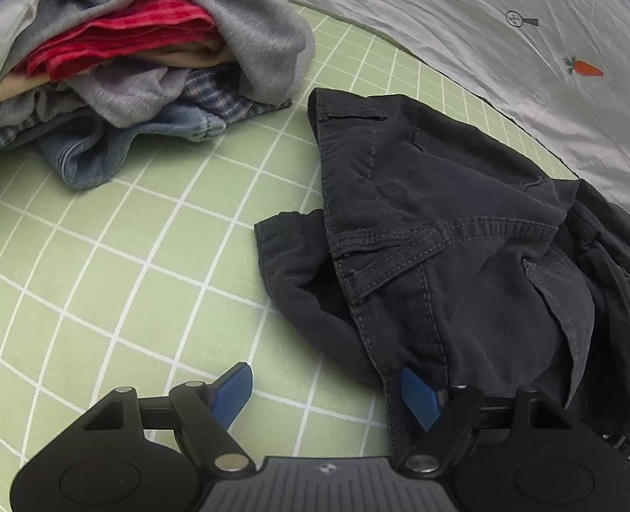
| distance from camera to the spot at 212,152 (centimetres) | 22.4 |
| measured depth of the spot at 337,368 (centimetres) | 18.3 |
| more distant: the spot at 227,204 or the spot at 482,112 | spot at 482,112 |
| camera-to-spot at 262,297 distance (centimetres) | 19.0 |
| measured depth of the spot at 410,434 (centimetres) | 15.1 |
| the spot at 129,385 camera distance (centimetres) | 14.4 |
